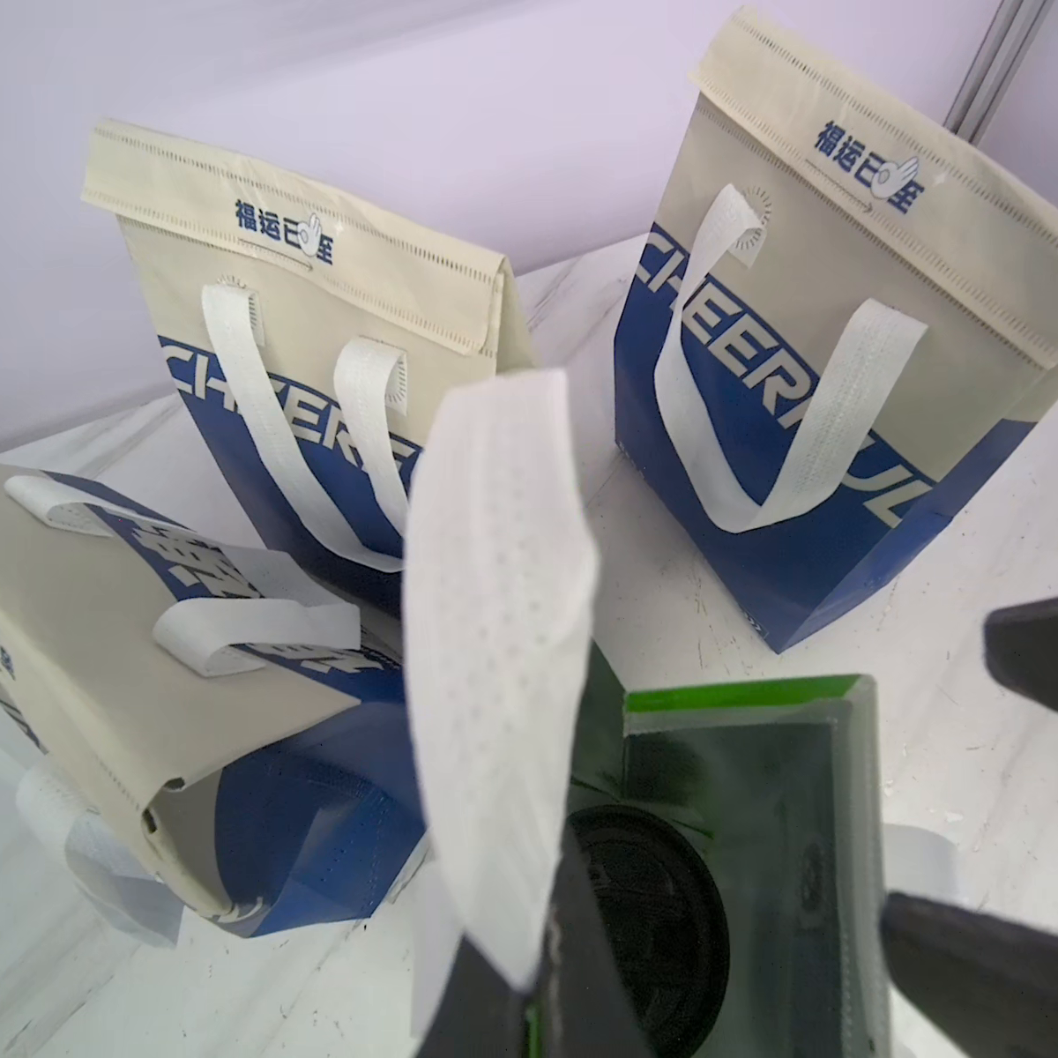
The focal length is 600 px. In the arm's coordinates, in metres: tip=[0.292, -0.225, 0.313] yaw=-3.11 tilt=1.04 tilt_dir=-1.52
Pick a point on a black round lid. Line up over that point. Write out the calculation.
Black round lid: pixel (655, 890)
Spot straight below the gripper: (539, 858)
Offset right in the image ≈ 0.038 m
Offset up in the image ≈ 0.003 m
Image right, in the arm's axes = (cos(yaw), sin(yaw)) = (cos(-3.11), sin(-3.11)) = (-1.000, -0.032)
Image up, in the arm's axes = (-sin(yaw), cos(yaw)) = (0.032, -1.000)
Move = offset right × image right + offset up × image up = 0.038 × (-1.000, -0.032) + 0.003 × (0.032, -1.000) = (-0.038, -0.004) m
Target = tip + move = (0.292, -0.225) + (-0.038, -0.004) = (0.254, -0.229) m
Distance to move = √((-0.038)² + (-0.004)²) = 0.038 m
Already lined up (within 0.02 m)? 0.038 ≥ 0.02, so no
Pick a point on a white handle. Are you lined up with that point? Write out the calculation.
White handle: pixel (879, 339)
Spot straight below the gripper: (539, 858)
Offset right in the image ≈ 0.129 m
Offset up in the image ≈ 0.168 m
Image right, in the arm's axes = (cos(yaw), sin(yaw)) = (cos(-3.11), sin(-3.11)) = (-1.000, -0.032)
Image up, in the arm's axes = (-sin(yaw), cos(yaw)) = (0.032, -1.000)
Move = offset right × image right + offset up × image up = 0.129 × (-1.000, -0.032) + 0.168 × (0.032, -1.000) = (-0.124, -0.172) m
Target = tip + move = (0.292, -0.225) + (-0.124, -0.172) = (0.168, -0.397) m
Distance to move = √((-0.124)² + (-0.172)²) = 0.212 m
Lined up (within 0.02 m)? 0.212 ≥ 0.02, so no
